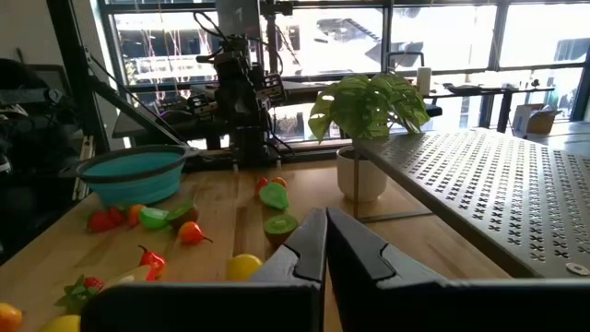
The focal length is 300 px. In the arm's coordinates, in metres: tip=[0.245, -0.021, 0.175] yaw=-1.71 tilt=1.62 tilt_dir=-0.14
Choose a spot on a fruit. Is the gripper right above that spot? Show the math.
Fruit: pixel (244, 264)
Where the gripper would land: below the image
Gap right in the image: about -0.084 m
Gap up in the image: about 0.185 m
Image right, in the arm's axes = (cos(yaw), sin(yaw)) = (cos(-1.71), sin(-1.71)) = (-0.139, -0.990)
Image up, in the arm's axes = (-sin(yaw), cos(yaw)) = (0.990, -0.139)
Move = gap right * image right + gap up * image up = -0.084 * (-0.139, -0.990) + 0.185 * (0.990, -0.139) = (0.195, 0.057) m
New position = tip + move = (0.245, -0.021) + (0.195, 0.057) = (0.440, 0.036) m
Length of the move = sqrt(0.195^2 + 0.057^2) = 0.203 m
Lined up (within 0.02 m)? 0.203 >= 0.02, so no
